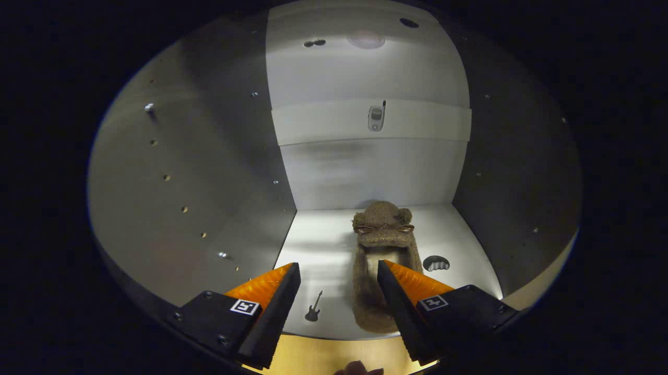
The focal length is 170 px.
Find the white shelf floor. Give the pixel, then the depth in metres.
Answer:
[323, 245], 0.269 metres

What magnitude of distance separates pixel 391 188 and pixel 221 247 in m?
0.298

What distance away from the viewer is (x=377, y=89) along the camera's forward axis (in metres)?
0.207

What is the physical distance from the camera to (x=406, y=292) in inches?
3.35

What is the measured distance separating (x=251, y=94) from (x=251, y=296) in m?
0.256

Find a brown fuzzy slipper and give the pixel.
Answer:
(380,245)

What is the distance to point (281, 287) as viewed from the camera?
3.79 inches

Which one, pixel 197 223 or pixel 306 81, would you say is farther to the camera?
pixel 306 81

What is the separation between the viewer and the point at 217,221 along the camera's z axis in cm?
13.1

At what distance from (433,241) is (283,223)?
262mm

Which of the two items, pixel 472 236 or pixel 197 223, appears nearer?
pixel 197 223

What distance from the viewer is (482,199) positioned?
8.58 inches

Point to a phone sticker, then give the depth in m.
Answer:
(376, 117), 0.238 m

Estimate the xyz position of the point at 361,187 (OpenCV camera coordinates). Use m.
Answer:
(0.044, -0.014, 0.325)

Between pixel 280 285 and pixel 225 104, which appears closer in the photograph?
pixel 280 285

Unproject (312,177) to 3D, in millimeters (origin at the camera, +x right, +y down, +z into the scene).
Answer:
(-49, -36, 318)

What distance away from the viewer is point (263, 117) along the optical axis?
214 mm

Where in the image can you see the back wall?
[370, 172]

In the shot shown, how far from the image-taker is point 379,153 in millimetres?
278

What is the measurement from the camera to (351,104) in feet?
0.743

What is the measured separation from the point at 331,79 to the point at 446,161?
258 millimetres
